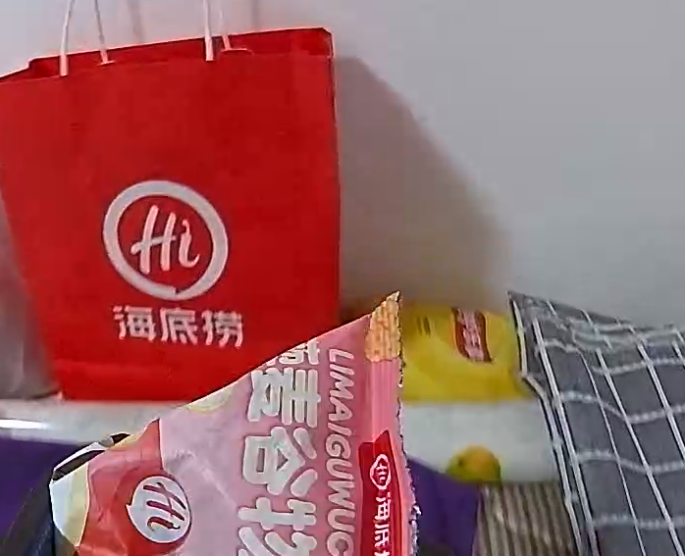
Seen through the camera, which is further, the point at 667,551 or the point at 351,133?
the point at 351,133

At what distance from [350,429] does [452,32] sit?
38.8 centimetres

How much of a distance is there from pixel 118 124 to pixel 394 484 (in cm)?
31.0

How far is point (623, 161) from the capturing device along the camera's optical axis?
18.19 inches

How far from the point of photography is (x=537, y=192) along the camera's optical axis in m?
0.479

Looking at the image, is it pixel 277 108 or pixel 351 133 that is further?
pixel 351 133

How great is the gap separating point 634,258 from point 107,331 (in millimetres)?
452

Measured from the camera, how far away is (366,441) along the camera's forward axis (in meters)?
0.093

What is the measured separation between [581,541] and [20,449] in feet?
1.240

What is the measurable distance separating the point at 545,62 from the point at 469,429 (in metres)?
0.274

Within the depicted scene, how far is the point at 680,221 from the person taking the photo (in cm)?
48.7

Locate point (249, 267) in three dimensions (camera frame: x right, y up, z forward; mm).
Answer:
(-58, 7, 380)

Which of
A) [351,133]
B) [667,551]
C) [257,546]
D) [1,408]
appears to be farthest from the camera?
[351,133]

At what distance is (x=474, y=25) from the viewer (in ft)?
1.351

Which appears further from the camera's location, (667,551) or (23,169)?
(23,169)

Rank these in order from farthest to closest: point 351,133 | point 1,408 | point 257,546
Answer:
point 351,133
point 1,408
point 257,546

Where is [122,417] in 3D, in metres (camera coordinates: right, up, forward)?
(-0.149, -0.095, 0.384)

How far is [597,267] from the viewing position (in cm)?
51.2

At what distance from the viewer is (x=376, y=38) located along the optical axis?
41.7 cm

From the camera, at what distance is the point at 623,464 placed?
0.342m

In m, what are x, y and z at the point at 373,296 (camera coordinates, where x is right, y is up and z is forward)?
(0.027, -0.016, 0.524)

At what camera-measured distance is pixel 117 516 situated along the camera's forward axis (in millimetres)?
86

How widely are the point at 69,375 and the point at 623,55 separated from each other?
1.665 feet
